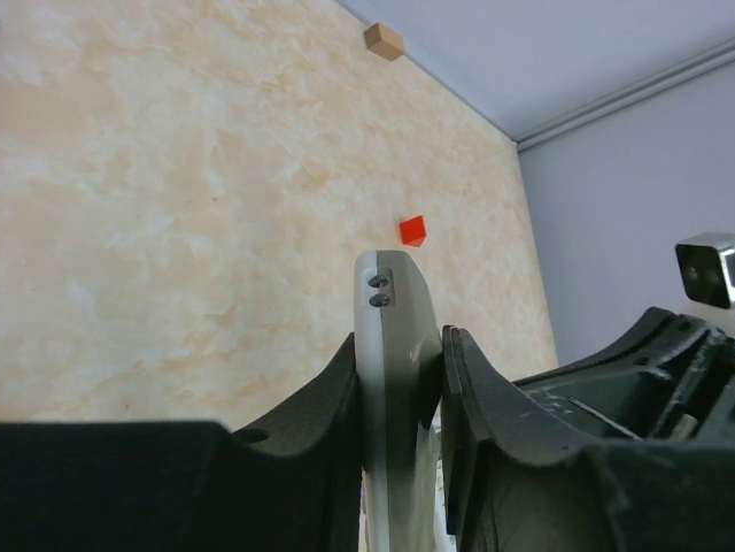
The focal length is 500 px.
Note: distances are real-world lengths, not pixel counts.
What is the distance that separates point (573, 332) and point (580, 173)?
0.30 m

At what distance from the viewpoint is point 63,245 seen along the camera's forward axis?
0.31m

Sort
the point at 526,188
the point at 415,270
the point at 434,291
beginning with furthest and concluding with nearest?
the point at 526,188
the point at 434,291
the point at 415,270

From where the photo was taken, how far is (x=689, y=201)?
77.3 centimetres

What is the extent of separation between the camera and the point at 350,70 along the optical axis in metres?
0.58

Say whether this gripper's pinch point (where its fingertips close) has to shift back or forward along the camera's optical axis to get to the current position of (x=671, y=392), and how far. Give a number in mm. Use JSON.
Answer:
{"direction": "forward", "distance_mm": 111}

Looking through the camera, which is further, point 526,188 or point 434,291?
point 526,188

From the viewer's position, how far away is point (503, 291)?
2.427 ft

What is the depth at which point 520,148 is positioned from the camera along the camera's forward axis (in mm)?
989

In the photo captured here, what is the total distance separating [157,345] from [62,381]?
57 millimetres

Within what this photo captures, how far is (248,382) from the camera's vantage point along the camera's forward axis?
1.231 ft

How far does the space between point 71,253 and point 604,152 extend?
0.87m

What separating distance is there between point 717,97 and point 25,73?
3.009 ft

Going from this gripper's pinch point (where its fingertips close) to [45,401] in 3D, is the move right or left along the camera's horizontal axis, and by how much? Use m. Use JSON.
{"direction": "left", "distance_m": 0.186}

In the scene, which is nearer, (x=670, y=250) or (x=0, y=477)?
(x=0, y=477)

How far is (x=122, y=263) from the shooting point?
13.01 inches

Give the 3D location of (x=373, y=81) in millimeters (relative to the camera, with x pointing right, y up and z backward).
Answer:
(9, 241, -614)

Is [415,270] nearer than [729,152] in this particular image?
Yes

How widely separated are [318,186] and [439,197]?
0.23 meters

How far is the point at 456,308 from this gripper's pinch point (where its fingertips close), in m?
0.49

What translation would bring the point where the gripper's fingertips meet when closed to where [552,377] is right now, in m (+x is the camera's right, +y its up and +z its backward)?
(0.096, -0.041, -0.135)

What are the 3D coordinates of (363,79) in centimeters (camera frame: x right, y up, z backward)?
(-0.4, 23.6, -59.9)

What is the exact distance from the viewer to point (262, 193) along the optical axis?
0.43m

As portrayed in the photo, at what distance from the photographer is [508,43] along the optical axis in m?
0.72

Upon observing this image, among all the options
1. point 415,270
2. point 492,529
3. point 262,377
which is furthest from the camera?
point 262,377

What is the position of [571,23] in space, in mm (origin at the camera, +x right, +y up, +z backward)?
(296, 366, -691)

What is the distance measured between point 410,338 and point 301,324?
321 millimetres
